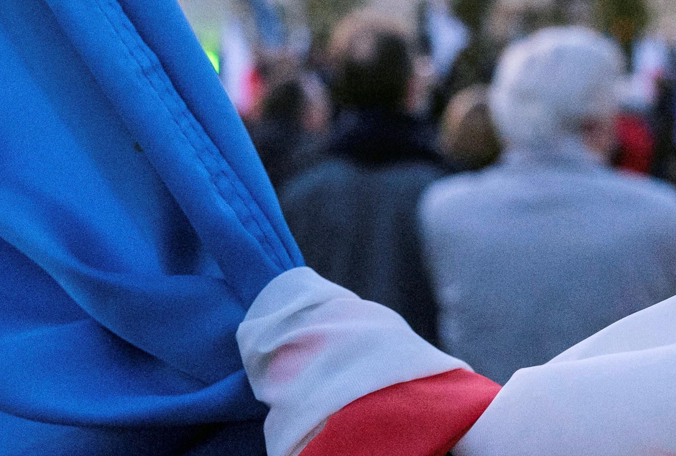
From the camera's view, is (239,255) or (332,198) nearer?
(239,255)

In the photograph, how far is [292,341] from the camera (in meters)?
0.76

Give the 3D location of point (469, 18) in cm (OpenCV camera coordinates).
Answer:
(496, -789, 3876)

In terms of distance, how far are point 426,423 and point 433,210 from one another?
161cm

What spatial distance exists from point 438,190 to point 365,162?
33cm

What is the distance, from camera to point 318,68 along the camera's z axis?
39.2 ft

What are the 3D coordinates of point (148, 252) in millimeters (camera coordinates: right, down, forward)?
(-158, 21, 869)

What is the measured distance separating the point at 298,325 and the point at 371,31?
2168 millimetres

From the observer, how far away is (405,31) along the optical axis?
2.82 metres

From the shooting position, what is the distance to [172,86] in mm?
836

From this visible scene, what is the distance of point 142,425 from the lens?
0.82m

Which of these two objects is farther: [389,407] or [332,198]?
[332,198]

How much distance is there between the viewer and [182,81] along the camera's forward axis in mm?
835

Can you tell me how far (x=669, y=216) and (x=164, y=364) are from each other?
158 centimetres

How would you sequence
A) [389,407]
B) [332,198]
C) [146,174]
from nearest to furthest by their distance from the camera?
[389,407], [146,174], [332,198]

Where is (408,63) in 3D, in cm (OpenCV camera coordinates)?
(19, -45, 281)

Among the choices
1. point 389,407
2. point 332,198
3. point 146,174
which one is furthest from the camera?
point 332,198

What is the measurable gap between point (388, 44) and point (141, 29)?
2.00m

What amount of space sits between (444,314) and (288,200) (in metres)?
0.51

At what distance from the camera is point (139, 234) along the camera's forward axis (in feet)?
2.85

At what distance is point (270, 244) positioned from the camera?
85cm

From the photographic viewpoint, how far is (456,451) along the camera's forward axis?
0.73 m
